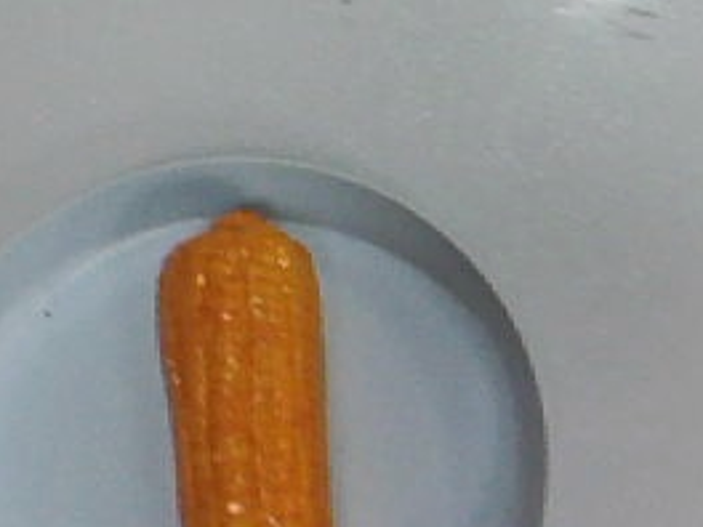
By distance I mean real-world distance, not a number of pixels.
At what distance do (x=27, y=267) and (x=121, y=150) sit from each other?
0.045m

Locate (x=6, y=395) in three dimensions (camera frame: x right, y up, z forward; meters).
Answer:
(-0.099, -0.039, 0.395)

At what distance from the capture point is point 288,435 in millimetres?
347

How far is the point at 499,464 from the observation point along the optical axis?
37.3 cm

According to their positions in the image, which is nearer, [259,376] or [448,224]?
[259,376]

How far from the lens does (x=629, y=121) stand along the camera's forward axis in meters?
0.397

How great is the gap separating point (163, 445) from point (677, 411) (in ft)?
0.489

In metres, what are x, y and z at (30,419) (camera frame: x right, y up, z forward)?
(-0.092, -0.045, 0.392)

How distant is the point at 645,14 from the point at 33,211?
197 mm

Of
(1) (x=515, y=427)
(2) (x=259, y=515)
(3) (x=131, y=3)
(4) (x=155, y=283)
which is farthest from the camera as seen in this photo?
(3) (x=131, y=3)

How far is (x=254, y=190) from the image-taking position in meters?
0.393

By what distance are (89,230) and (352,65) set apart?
0.094m

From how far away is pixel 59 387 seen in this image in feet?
1.292

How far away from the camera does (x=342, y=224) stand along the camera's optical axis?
0.395 meters

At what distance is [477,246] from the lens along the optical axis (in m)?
0.392

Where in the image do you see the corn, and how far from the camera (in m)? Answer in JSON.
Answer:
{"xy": [248, 451], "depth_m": 0.343}

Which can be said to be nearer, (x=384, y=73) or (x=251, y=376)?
(x=251, y=376)

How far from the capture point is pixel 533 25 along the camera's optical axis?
40.9 cm
